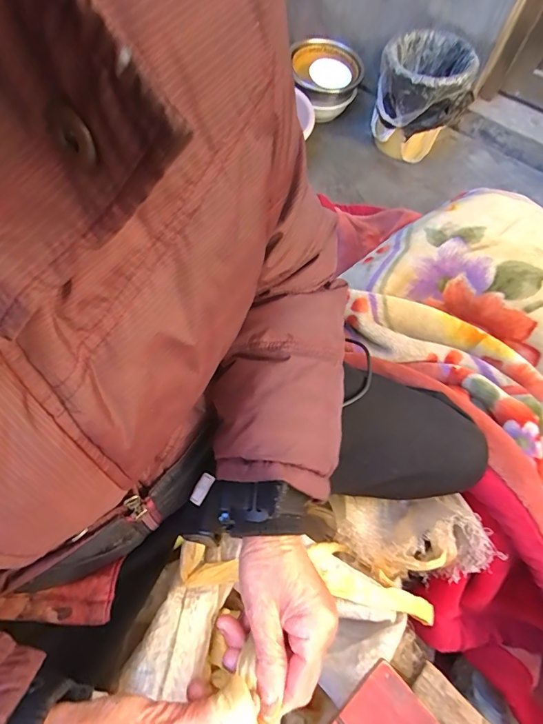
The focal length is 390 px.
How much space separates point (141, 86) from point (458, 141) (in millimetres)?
1381

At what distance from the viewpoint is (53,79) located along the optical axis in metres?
0.078

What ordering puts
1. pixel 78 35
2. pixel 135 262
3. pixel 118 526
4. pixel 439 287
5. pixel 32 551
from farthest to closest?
pixel 439 287
pixel 118 526
pixel 32 551
pixel 135 262
pixel 78 35

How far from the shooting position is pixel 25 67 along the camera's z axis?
0.080 metres

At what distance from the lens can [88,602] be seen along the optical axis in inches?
11.29

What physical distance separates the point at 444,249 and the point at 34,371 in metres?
0.685

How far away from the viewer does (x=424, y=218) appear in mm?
744

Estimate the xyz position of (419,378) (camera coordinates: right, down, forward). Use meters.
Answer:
(0.218, 0.024, 0.575)

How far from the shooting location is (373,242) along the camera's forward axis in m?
1.000

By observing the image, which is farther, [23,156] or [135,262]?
[135,262]

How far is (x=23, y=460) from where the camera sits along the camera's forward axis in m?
0.140

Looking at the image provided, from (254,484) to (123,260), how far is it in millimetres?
182

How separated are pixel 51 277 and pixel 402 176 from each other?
1.218 metres

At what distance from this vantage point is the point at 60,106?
8.3cm

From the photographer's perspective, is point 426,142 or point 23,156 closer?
point 23,156

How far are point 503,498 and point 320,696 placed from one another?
0.298m

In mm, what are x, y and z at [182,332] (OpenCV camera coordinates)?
(-38, -13, 169)

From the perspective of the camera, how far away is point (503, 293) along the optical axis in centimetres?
64.9

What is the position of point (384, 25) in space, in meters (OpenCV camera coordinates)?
(0.310, -0.926, 1.078)

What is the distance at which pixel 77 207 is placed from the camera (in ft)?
0.335

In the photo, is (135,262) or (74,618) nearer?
(135,262)

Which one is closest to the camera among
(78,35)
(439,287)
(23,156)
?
(78,35)

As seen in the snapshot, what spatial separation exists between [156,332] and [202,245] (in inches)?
1.55
